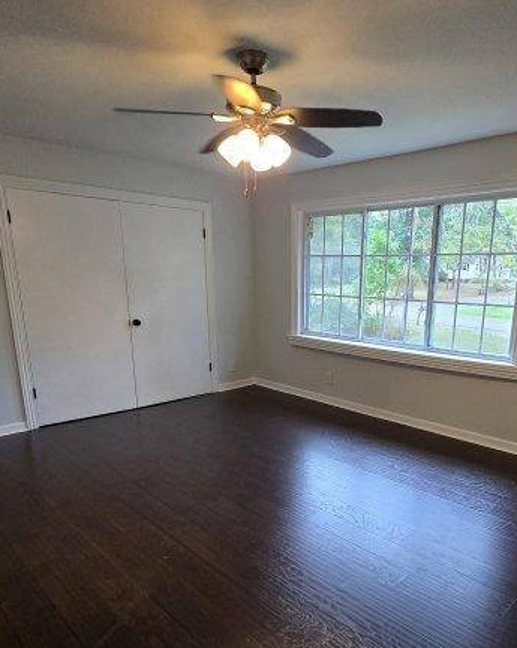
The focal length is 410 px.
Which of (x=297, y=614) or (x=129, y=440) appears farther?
(x=129, y=440)

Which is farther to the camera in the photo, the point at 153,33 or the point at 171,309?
the point at 171,309

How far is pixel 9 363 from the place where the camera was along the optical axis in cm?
375

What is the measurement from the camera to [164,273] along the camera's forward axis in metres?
4.36

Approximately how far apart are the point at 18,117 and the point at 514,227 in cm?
357

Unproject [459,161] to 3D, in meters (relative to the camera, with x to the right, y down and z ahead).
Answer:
(1.59, -1.26, 3.11)

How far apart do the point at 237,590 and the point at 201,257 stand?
3366 mm

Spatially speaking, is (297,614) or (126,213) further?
(126,213)

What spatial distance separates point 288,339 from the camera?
4635mm

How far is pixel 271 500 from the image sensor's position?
248 cm

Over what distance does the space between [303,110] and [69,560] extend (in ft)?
7.89

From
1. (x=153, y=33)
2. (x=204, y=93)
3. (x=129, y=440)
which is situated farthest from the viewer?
(x=129, y=440)

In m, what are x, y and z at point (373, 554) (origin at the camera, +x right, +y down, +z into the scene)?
(0.58, 1.15, 1.92)

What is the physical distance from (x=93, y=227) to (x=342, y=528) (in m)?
3.24

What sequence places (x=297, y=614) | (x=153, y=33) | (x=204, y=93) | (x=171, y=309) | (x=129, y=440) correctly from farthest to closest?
1. (x=171, y=309)
2. (x=129, y=440)
3. (x=204, y=93)
4. (x=153, y=33)
5. (x=297, y=614)

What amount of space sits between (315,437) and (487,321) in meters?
1.70

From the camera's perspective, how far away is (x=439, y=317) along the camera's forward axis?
3.41m

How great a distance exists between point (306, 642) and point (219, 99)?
283 centimetres

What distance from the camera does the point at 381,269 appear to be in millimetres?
3832

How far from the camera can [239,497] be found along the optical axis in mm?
2542

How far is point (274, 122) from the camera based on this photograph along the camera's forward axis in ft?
6.73

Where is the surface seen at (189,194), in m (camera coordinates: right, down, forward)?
(-0.63, -1.28, 4.43)

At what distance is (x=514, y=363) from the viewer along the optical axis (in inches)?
113
